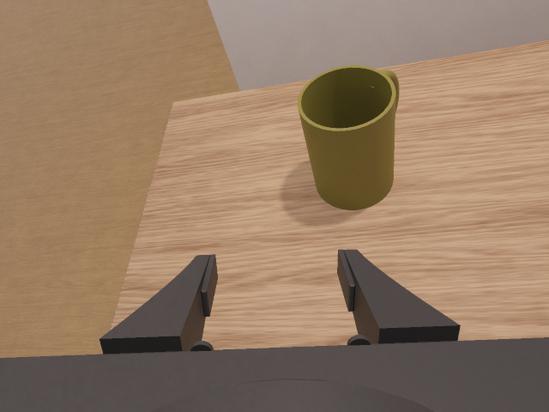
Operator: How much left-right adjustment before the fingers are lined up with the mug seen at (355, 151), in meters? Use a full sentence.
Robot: The off-center distance of the mug seen at (355, 151) from the gripper centerline is 0.068 m right.
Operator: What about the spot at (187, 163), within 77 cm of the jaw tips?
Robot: Yes
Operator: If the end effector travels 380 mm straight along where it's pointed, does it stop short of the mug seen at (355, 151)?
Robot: No
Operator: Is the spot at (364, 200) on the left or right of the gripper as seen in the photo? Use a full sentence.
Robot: Compared with the jaws, the spot at (364, 200) is off to the right.
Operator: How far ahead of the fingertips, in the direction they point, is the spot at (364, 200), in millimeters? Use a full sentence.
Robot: The spot at (364, 200) lies ahead of the gripper tips, along the gripper axis, by 229 mm.
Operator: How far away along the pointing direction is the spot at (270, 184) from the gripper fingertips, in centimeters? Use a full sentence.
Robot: The along-axis distance from the fingertips to the spot at (270, 184) works out to 28.9 cm.
